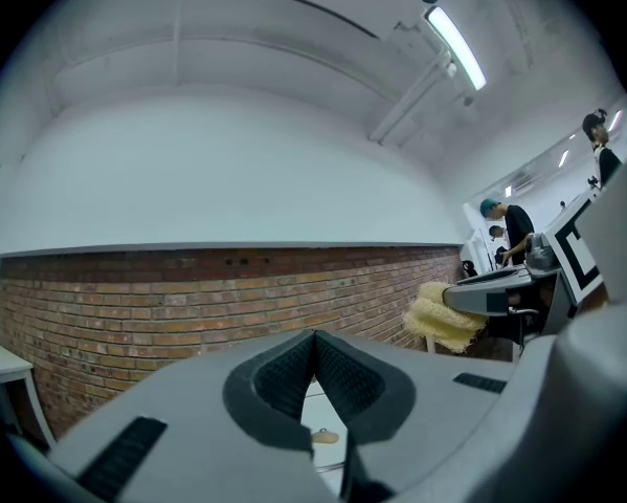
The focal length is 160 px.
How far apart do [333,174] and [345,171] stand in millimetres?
159

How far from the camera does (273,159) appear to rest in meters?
0.87

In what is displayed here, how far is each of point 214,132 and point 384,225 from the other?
133.5 centimetres

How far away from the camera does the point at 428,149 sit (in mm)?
2163

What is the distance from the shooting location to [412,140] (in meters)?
2.01

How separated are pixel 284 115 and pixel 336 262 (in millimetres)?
1292

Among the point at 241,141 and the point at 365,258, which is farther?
the point at 365,258

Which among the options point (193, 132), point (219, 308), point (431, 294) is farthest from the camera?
point (193, 132)

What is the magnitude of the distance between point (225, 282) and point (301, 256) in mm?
432

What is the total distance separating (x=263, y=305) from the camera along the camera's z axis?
728mm

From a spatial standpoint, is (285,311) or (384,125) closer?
(285,311)

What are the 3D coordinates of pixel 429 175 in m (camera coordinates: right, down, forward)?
(2.071, -1.357, 2.299)

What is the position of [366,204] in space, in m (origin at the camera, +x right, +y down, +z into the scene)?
(0.394, -0.345, 1.112)

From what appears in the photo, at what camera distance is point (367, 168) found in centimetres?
132.0

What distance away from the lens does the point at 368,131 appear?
1.70 meters

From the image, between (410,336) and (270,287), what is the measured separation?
3.816ft

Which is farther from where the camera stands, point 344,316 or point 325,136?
point 325,136

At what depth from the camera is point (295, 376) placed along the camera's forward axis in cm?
8.2

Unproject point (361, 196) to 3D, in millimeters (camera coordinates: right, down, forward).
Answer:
(359, -410, 1117)

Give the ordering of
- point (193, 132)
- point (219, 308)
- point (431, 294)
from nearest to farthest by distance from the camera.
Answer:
1. point (431, 294)
2. point (219, 308)
3. point (193, 132)

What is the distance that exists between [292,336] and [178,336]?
2.562ft

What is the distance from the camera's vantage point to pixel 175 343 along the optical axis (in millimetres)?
498

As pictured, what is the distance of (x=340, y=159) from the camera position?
1.18m
